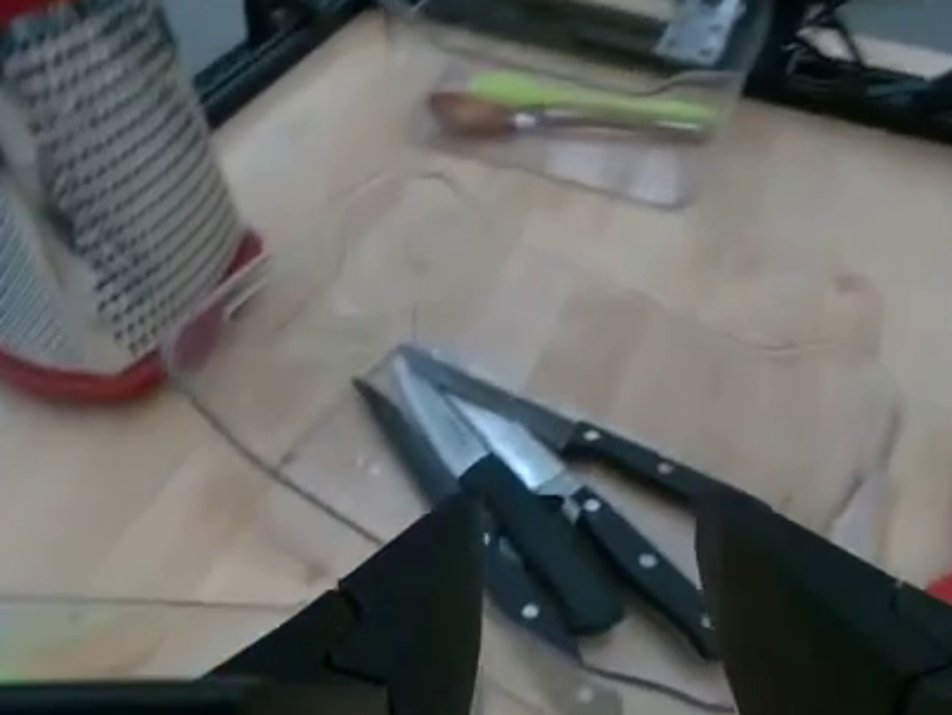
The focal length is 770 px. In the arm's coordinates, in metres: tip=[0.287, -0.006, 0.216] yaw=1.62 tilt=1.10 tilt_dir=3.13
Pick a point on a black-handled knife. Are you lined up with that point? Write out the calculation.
Black-handled knife: at (652, 574)
Where the gripper would land, going straight down: below the image
Gap right in the image ≈ 0.069 m
Gap up in the image ≈ 0.097 m
Image right, in the arm's axes = (cos(yaw), sin(yaw)) = (cos(1.62), sin(1.62)) = (-0.049, 0.999)
Image up, in the arm's axes = (-sin(yaw), cos(yaw)) = (-0.999, -0.049)
Move = gap right × image right + gap up × image up = 0.069 × (-0.049, 0.999) + 0.097 × (-0.999, -0.049) = (-0.100, 0.064) m
Target = tip + move = (0.287, -0.006) + (-0.100, 0.064) = (0.187, 0.058) m
Length of the move = √((-0.100)² + 0.064²) = 0.119 m
Lined up (within 0.02 m)? 0.119 ≥ 0.02, so no
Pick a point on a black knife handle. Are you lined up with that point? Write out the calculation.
Black knife handle: at (541, 533)
Where the gripper would land, going straight down: below the image
Gap right in the image ≈ 0.024 m
Gap up in the image ≈ 0.117 m
Image right, in the arm's axes = (cos(yaw), sin(yaw)) = (cos(1.62), sin(1.62)) = (-0.049, 0.999)
Image up, in the arm's axes = (-sin(yaw), cos(yaw)) = (-0.999, -0.049)
Move = gap right × image right + gap up × image up = 0.024 × (-0.049, 0.999) + 0.117 × (-0.999, -0.049) = (-0.118, 0.018) m
Target = tip + move = (0.287, -0.006) + (-0.118, 0.018) = (0.169, 0.012) m
Length of the move = √((-0.118)² + 0.018²) = 0.119 m
Lined up (within 0.02 m)? 0.119 ≥ 0.02, so no
